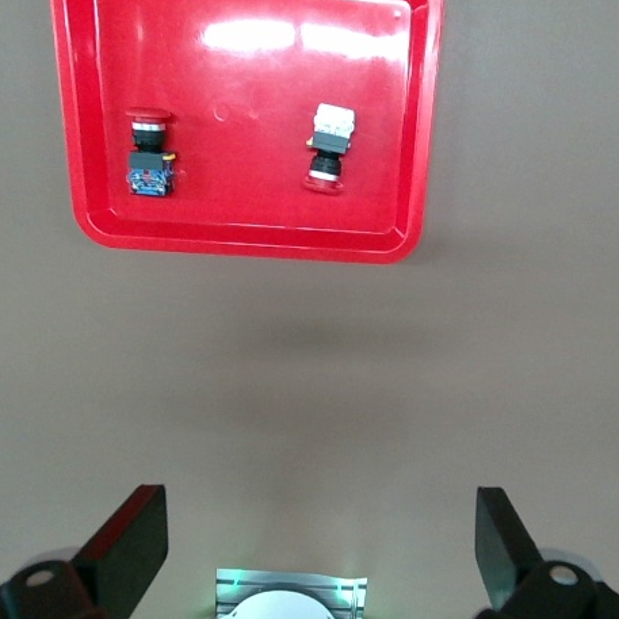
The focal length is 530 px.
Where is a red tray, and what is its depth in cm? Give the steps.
Pixel: (239, 50)
Opposite edges: (64, 115), (431, 115)
Apparent size = 431 - 64 = 367 px
Real size ~ 33.1 cm
Distance from the camera = focal length * real size / apparent size = 530 * 33.1 / 367 = 47.8 cm
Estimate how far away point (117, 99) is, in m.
0.492
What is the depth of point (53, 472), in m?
0.622
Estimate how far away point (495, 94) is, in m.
0.494
